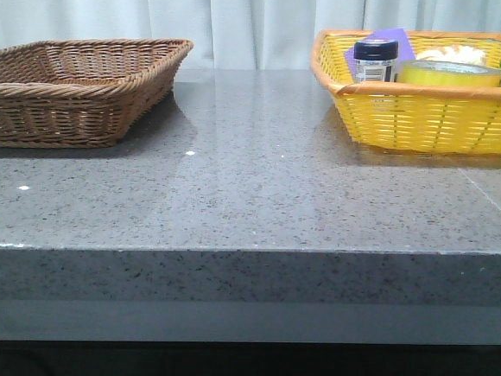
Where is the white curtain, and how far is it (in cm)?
(225, 26), 80.0 cm
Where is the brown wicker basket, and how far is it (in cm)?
(135, 72), 65.8 cm
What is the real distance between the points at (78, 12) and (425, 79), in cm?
68.4
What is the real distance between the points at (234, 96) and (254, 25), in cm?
14.3
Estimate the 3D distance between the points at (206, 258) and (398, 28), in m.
0.732
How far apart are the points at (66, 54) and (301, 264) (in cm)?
58.0
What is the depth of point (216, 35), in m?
0.812
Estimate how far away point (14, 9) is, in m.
0.806
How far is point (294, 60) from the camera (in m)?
0.840
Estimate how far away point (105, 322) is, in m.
0.299
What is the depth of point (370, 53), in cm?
46.9
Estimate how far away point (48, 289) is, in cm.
26.5
